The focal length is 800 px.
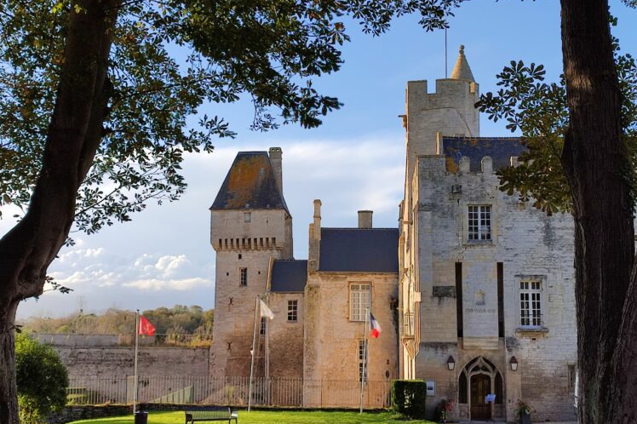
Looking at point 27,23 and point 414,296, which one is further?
point 414,296

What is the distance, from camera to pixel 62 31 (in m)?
11.3

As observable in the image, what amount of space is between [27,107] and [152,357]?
42.2 m

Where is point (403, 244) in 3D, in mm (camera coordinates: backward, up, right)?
(-40414, -1661, 4289)

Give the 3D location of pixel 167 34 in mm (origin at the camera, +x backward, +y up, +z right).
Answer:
(-10400, 2311, -1968)

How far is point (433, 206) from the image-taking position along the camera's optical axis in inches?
1235

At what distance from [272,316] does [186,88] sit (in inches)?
958

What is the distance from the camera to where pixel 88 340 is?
55803 mm

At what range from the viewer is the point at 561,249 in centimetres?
3089

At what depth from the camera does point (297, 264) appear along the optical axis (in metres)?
48.5

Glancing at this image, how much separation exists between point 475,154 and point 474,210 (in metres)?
2.43

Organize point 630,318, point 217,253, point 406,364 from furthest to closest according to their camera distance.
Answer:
point 217,253 → point 406,364 → point 630,318

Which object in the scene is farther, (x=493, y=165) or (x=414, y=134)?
(x=414, y=134)

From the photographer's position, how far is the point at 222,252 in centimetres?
4980

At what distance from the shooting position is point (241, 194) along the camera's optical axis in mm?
50646

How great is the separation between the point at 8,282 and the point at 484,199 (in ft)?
79.4

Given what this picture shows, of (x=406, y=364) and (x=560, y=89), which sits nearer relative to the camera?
(x=560, y=89)

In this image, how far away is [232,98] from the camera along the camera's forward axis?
36.1ft

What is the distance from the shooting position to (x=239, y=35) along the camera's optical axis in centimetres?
892

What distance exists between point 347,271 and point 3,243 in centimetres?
3382

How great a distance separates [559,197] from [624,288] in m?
3.15

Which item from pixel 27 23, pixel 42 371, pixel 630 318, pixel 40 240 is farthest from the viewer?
pixel 42 371

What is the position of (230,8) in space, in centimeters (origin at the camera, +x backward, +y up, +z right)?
(-939, 239, -104)
